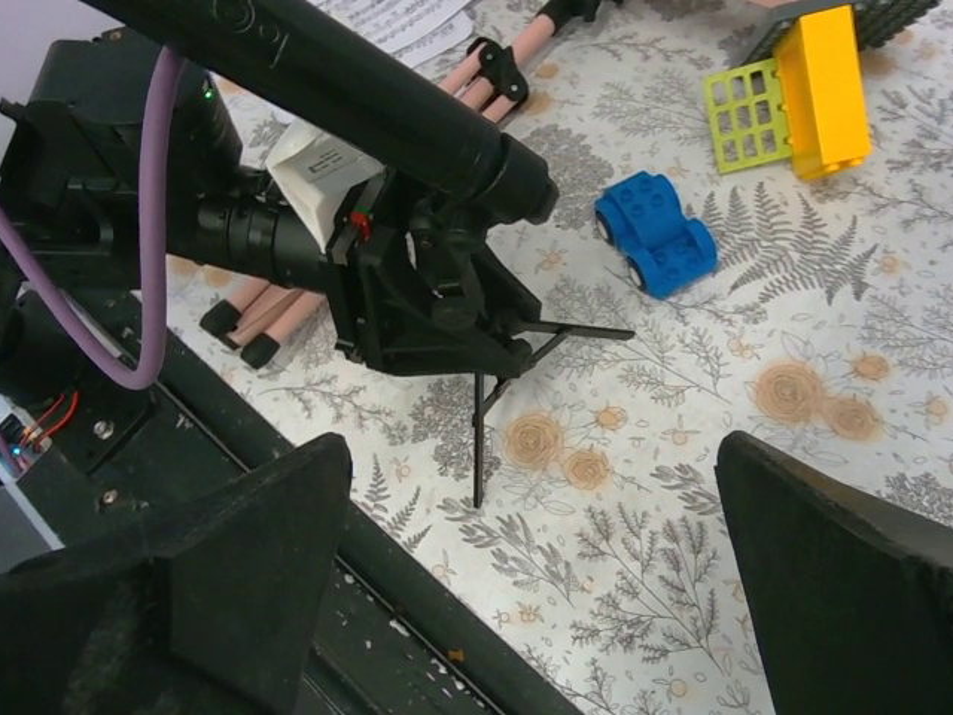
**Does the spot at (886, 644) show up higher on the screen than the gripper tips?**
No

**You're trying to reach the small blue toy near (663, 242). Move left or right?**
Right

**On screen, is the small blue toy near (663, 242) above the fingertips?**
Yes

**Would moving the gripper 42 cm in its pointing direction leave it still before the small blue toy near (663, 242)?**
No

